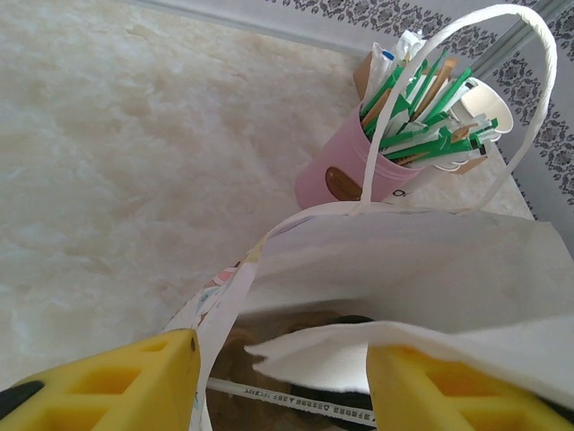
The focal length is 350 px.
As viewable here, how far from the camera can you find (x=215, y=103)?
0.512 meters

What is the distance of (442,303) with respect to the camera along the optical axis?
25.7cm

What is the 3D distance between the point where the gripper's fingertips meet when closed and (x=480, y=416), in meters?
0.048

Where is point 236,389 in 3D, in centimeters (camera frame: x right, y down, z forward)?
(-3.8, 14.4, 29.5)

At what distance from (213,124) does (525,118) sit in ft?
2.385

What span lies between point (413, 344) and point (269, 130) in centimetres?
48.4

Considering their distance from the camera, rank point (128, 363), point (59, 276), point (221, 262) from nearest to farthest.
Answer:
point (128, 363), point (59, 276), point (221, 262)

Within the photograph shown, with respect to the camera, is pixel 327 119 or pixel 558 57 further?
pixel 558 57

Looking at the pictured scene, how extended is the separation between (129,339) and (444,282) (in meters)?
0.286

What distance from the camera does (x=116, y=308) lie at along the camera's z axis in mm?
345

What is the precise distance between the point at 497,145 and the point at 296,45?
0.558m

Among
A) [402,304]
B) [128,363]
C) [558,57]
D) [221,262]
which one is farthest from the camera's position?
[558,57]

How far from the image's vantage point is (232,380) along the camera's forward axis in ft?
1.115

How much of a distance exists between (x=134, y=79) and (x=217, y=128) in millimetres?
127

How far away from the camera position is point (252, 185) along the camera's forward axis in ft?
1.556

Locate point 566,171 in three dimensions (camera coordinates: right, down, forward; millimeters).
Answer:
(593, -97, 725)

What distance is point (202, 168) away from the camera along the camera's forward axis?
455 millimetres

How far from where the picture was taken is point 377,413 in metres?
0.086

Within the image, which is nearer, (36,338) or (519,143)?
(36,338)

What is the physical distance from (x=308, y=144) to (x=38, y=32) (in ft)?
1.275

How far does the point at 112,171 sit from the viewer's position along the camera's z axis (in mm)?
405

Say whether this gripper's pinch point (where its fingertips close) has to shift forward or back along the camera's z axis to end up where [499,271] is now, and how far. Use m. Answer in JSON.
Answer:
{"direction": "forward", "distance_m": 0.129}

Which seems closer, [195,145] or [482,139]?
[482,139]

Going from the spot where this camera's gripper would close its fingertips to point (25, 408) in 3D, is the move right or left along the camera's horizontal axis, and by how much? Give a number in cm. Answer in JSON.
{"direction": "left", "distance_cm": 4.2}

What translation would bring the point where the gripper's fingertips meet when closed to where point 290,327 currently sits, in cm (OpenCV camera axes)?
(0.8, 6.7, 23.4)

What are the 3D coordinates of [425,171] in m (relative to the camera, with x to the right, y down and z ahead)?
(0.200, -0.064, 0.486)

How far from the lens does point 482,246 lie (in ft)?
0.747
